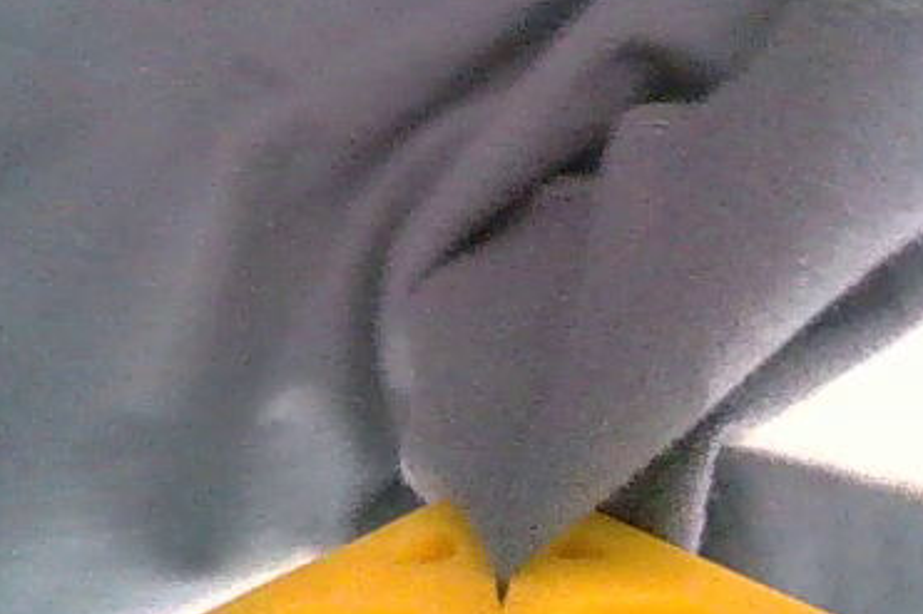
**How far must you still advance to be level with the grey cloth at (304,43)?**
4.1 in in the pointing direction.

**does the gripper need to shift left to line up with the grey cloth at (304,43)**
Yes

